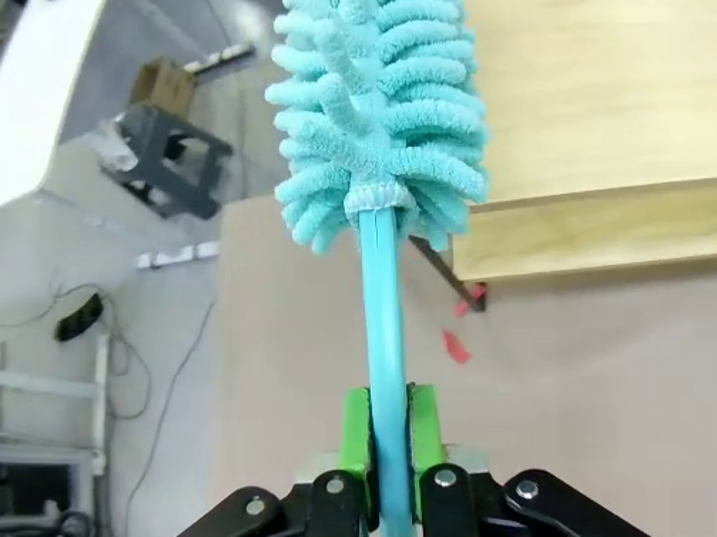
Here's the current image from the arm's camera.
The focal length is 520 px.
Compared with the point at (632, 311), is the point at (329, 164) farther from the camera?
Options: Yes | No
No
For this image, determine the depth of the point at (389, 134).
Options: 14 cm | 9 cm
14 cm
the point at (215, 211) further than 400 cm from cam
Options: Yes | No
No
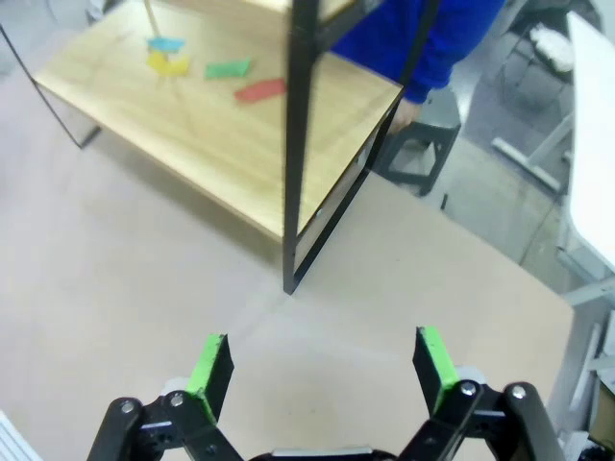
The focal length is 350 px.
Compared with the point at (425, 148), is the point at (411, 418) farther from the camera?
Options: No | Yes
No
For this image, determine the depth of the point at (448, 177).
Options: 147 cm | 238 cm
147 cm
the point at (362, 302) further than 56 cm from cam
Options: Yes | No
No
